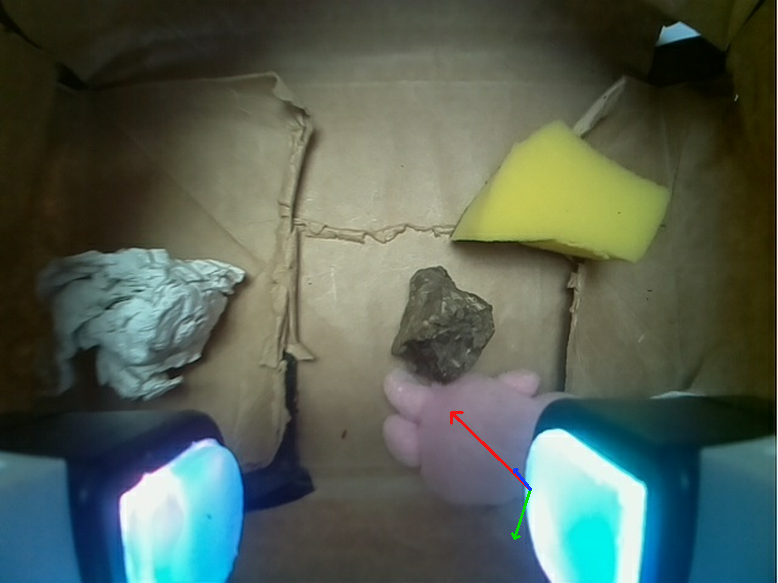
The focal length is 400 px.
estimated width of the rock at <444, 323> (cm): 3.0
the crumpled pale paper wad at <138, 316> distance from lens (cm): 11.3
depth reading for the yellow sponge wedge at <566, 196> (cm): 12.3
